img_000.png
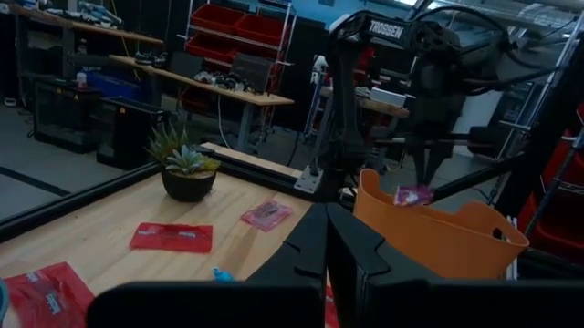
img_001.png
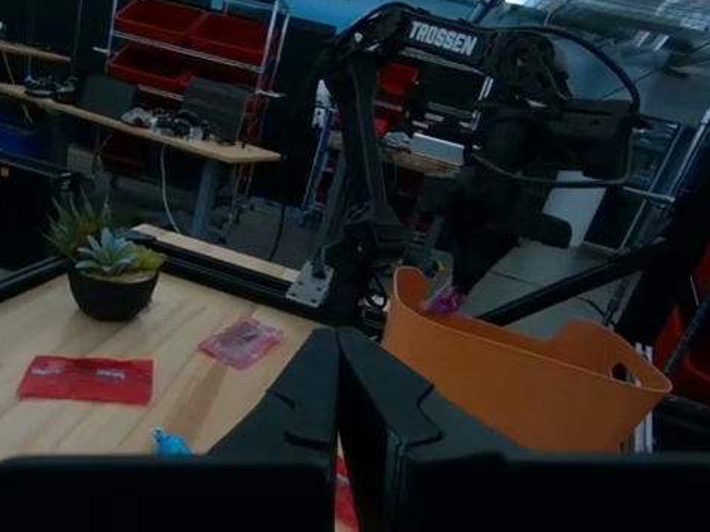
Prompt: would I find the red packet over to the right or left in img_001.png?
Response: left

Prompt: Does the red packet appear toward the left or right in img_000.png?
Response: left

